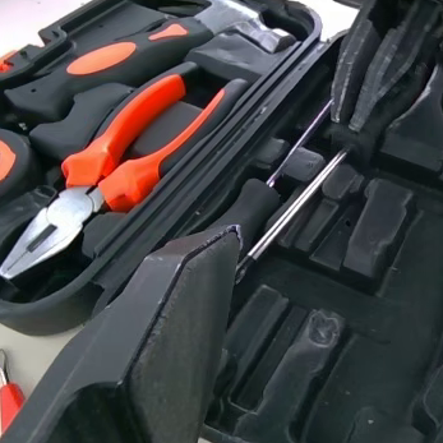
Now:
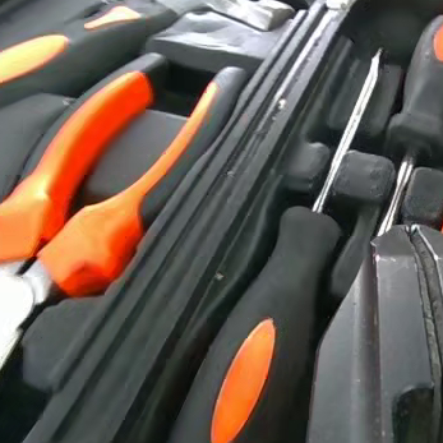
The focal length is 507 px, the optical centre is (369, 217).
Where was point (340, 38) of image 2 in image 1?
[319, 66]
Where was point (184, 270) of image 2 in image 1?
[177, 205]
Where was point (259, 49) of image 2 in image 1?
[262, 66]
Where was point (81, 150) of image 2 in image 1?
[132, 124]
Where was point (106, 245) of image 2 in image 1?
[136, 184]
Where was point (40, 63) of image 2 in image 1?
[116, 62]
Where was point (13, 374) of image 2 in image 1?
[77, 247]
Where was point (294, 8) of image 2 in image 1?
[296, 37]
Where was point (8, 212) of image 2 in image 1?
[85, 157]
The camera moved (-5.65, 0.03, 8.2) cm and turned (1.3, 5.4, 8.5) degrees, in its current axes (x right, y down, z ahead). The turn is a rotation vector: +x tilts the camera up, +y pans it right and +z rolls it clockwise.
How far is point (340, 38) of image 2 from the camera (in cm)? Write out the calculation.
Same point in image 1: (319, 66)
Lens distortion: small
With the camera's turn undone = (319, 66) rotated by (-1.3, -5.4, -8.5) degrees = (250, 89)
Shift in x = 250 - 340 = -90 px
Pixels from centre = 250 - 369 = -119 px
Depth = (focal length * move right - pixels from centre * move ahead) / shift = (507 * (-5.65) - (-119) * 8.2) / (-90) = (-2864.55 - (-975.8)) / (-90) = -1888.75 / (-90) = 21.0 cm
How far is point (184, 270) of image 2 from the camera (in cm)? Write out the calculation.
Same point in image 1: (177, 205)
Lens distortion: small
With the camera's turn undone = (177, 205) rotated by (-1.3, -5.4, -8.5) degrees = (121, 250)
Shift in x = 121 - 184 = -63 px
Pixels from centre = 121 - 369 = -248 px
Depth = (focal length * move right - pixels from centre * move ahead) / shift = (507 * (-5.65) - (-248) * 8.2) / (-63) = (-2864.55 - (-2033.6)) / (-63) = -830.95 / (-63) = 13.2 cm
